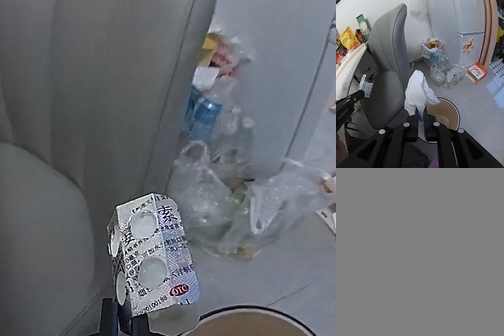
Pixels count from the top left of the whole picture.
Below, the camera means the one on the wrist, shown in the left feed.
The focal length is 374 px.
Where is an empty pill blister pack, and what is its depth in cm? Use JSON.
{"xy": [154, 256], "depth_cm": 11.9}
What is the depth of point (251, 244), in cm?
90.7
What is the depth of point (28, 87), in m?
0.494
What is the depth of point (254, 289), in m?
0.900
